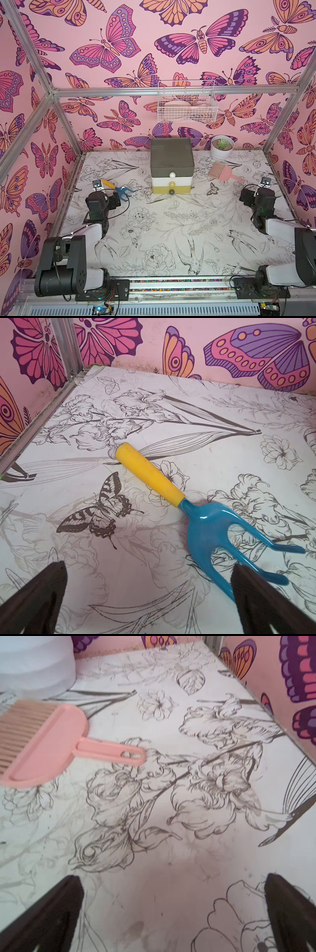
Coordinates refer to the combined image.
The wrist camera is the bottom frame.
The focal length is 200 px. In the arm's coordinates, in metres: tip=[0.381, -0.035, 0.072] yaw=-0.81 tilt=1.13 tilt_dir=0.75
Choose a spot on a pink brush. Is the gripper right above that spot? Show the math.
Pink brush: pixel (43, 746)
Where the gripper would land: (172, 906)
Offset right in the image ≈ -0.146 m
Offset up in the image ≈ 0.140 m
Image right, in the arm's axes = (cos(yaw), sin(yaw)) = (cos(-0.81), sin(-0.81)) = (0.689, -0.724)
Image up, in the arm's axes = (-sin(yaw), cos(yaw)) = (0.724, 0.689)
Move = offset right × image right + offset up × image up = -0.146 × (0.689, -0.724) + 0.140 × (0.724, 0.689) = (0.001, 0.202) m
Goal = tip + move = (0.381, -0.035) + (0.001, 0.202) = (0.382, 0.167) m
Distance to move = √(0.001² + 0.202²) = 0.202 m
Lined up (within 0.02 m)? 0.202 ≥ 0.02, so no
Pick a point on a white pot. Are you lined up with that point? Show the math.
White pot: pixel (19, 644)
Where the gripper would land: (172, 906)
Offset right in the image ≈ -0.169 m
Offset up in the image ≈ 0.216 m
Image right, in the arm's axes = (cos(yaw), sin(yaw)) = (cos(-0.81), sin(-0.81)) = (0.689, -0.724)
Image up, in the arm's axes = (-sin(yaw), cos(yaw)) = (0.724, 0.689)
Move = offset right × image right + offset up × image up = -0.169 × (0.689, -0.724) + 0.216 × (0.724, 0.689) = (0.040, 0.271) m
Goal = tip + move = (0.381, -0.035) + (0.040, 0.271) = (0.421, 0.236) m
Distance to move = √(0.040² + 0.271²) = 0.274 m
Lined up (within 0.02 m)? 0.274 ≥ 0.02, so no
